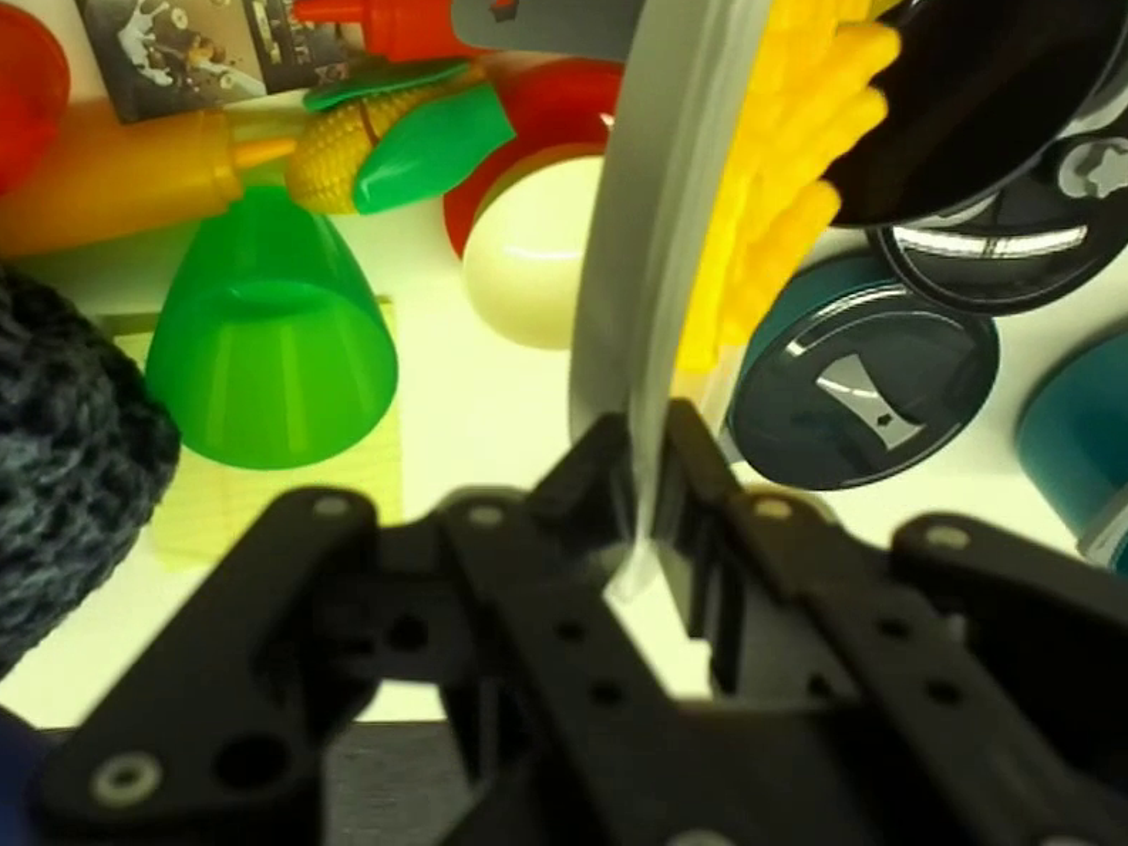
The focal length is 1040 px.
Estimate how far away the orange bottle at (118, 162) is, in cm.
35.4
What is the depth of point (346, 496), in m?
0.13
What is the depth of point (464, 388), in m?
0.45
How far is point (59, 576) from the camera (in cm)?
27.5
